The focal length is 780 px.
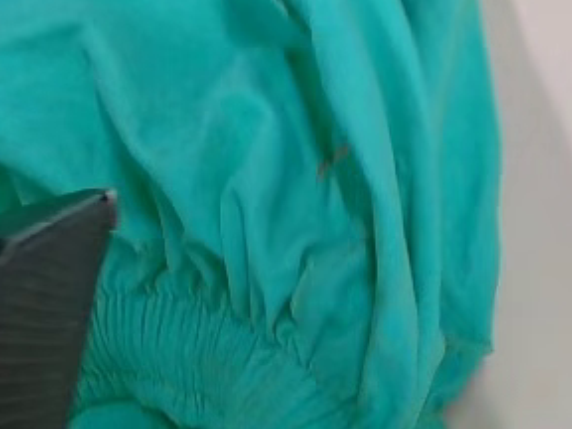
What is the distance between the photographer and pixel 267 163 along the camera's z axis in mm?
148

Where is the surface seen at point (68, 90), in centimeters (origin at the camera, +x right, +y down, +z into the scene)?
(-4.8, -2.7, 17.2)

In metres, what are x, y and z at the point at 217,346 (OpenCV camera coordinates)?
(-0.012, 0.023, 0.141)

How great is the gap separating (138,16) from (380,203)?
84mm

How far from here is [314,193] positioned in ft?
0.478

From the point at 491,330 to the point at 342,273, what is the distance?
0.154ft

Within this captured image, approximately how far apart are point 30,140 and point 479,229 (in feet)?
0.320

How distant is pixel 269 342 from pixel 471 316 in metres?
0.052

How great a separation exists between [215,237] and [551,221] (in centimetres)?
7.9

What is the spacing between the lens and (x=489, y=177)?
17.2 cm

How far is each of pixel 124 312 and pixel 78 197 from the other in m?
0.057

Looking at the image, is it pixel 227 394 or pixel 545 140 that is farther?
pixel 545 140

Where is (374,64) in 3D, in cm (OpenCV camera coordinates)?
(1.8, -3.1, 15.7)

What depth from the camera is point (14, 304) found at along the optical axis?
76 mm

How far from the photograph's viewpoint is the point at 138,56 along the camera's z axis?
174 millimetres

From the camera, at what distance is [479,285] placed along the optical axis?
168 mm

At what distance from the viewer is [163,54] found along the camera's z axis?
17.4cm

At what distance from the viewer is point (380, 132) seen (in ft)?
0.467

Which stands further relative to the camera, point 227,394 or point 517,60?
point 517,60

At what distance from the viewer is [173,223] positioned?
0.151 m

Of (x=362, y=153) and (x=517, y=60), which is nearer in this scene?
(x=362, y=153)
